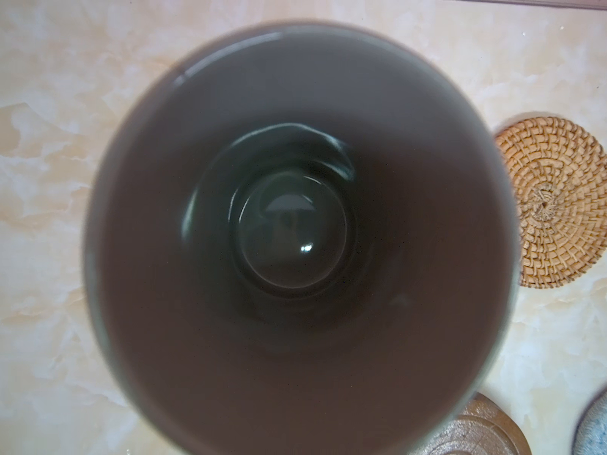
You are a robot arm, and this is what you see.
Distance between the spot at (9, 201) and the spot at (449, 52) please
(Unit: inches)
11.3
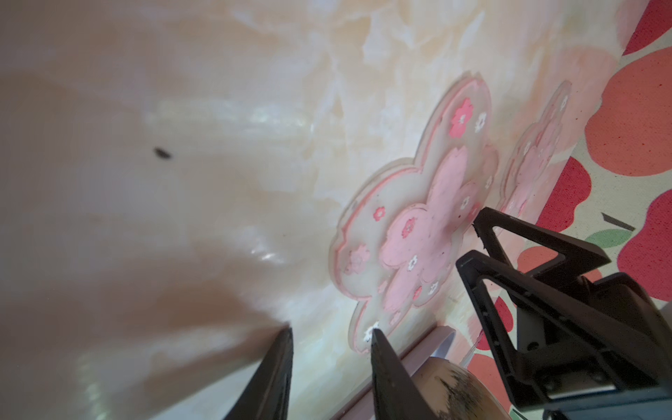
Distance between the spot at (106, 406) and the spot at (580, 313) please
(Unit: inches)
7.1
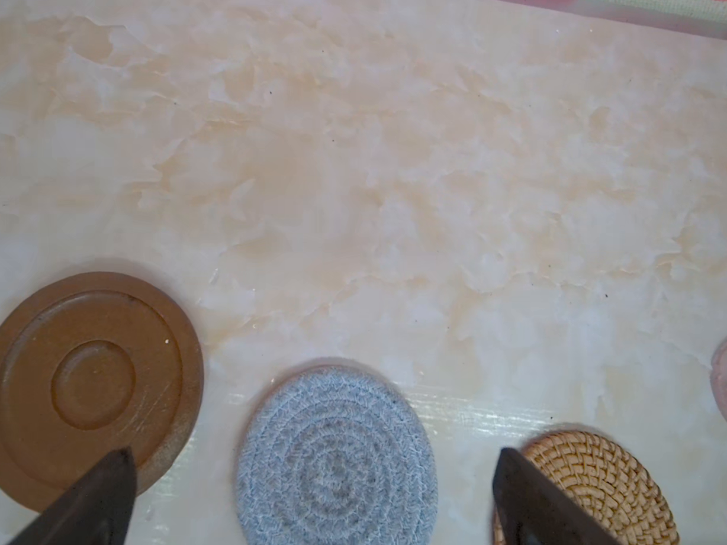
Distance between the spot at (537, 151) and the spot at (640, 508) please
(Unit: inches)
8.2
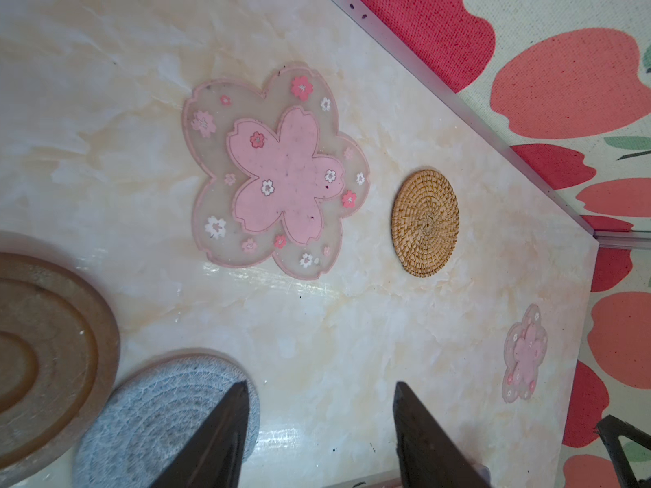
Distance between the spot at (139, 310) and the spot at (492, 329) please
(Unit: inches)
17.2
